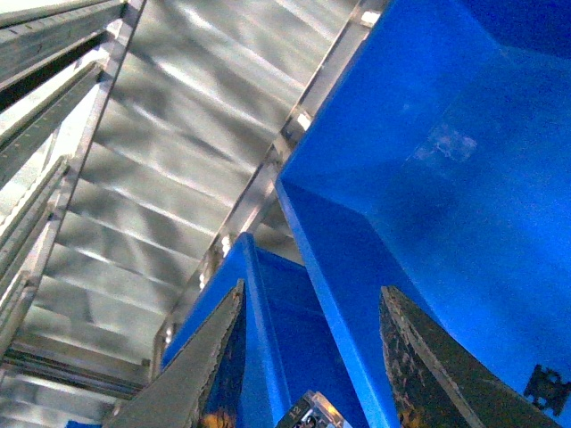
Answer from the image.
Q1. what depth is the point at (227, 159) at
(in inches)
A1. Approximately 40.6in.

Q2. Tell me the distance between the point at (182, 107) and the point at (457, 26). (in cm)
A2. Approximately 69.7cm.

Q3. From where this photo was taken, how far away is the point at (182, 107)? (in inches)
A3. Approximately 36.7in.

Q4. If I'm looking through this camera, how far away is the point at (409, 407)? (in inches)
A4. Approximately 3.2in.

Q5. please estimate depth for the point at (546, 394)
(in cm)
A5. Approximately 28.5cm.

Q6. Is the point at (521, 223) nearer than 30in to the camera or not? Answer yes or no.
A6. Yes.

